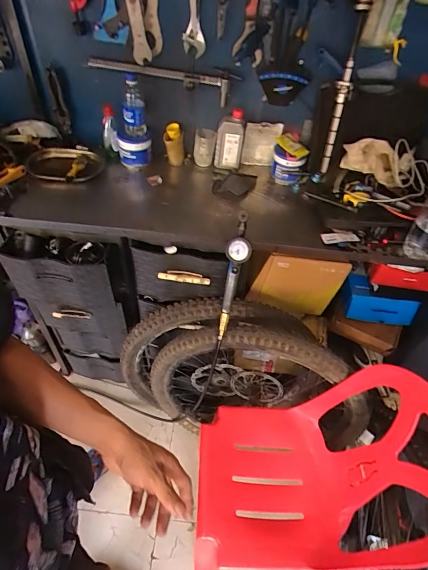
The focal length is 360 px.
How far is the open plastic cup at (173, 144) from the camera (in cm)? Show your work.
Edge pixels: (171, 122), (175, 166)
Physical span: about 14.0 cm
Apparent span = sqrt((175 - 171)^2 + (166 - 122)^2) = 44 px
Distance from the camera = focal length * physical span / apparent span = 360 * 14.0 / 44 = 114.5 cm
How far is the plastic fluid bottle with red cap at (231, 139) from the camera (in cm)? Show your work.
Edge pixels: (234, 108), (226, 170)
Physical span: about 19.6 cm
Apparent span = sqrt((234 - 226)^2 + (170 - 108)^2) = 63 px
Distance from the camera = focal length * physical span / apparent span = 360 * 19.6 / 63 = 112.0 cm
